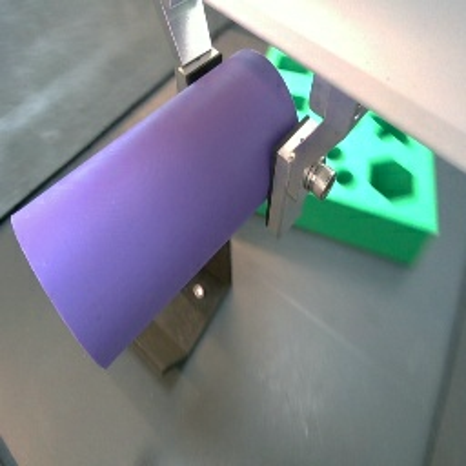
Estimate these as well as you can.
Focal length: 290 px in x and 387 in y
Query: Along whichever side is longest, how long is the purple cylinder located at (115, 241)? Roughly is fine.
Result: 10 centimeters
Query: What's the range from the camera to the purple cylinder located at (115, 241)? Roughly is fine.
Result: 9 centimeters
